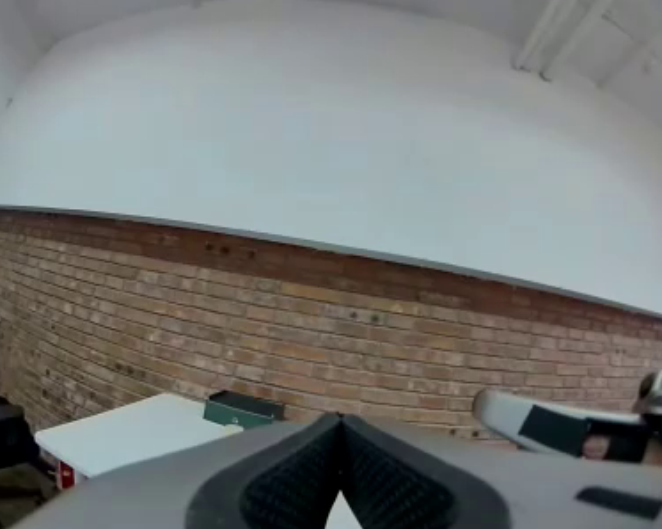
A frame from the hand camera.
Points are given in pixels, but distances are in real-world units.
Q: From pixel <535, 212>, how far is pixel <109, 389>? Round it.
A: about 206 centimeters
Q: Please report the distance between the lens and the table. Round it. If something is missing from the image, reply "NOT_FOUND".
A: about 56 centimeters
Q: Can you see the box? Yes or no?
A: yes
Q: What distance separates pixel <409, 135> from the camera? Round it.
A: about 108 centimeters
